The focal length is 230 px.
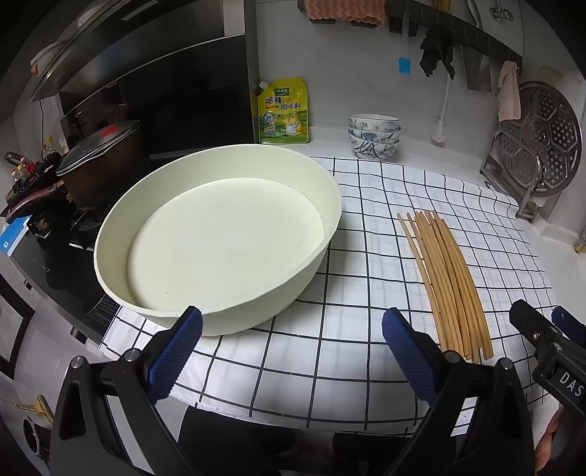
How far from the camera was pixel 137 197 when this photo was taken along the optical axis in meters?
0.266

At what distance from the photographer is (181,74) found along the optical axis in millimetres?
374

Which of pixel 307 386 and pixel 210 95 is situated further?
pixel 210 95

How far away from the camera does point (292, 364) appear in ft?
0.585

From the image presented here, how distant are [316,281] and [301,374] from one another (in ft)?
0.340

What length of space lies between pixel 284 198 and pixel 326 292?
0.487 ft

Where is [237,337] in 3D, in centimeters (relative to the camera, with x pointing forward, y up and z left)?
(19.7, -8.7, 5.3)

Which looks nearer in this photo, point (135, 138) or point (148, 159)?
point (135, 138)

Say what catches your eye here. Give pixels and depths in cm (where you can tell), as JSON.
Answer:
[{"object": "lidded pot", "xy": [99, 161]}, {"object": "wide cream basin", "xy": [220, 238], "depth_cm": 25.9}, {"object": "chopsticks", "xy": [447, 278], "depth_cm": 23.4}]

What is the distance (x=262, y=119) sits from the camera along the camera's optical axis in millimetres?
498

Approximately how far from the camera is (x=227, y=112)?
45.2 centimetres

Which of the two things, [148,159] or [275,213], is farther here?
[148,159]

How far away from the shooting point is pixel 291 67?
0.419 meters

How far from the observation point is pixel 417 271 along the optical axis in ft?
0.813

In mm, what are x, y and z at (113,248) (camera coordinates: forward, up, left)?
(211, -3, 220)

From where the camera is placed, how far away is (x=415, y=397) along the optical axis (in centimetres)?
14.5

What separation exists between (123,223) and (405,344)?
329mm

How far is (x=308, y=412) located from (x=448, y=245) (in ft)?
0.924
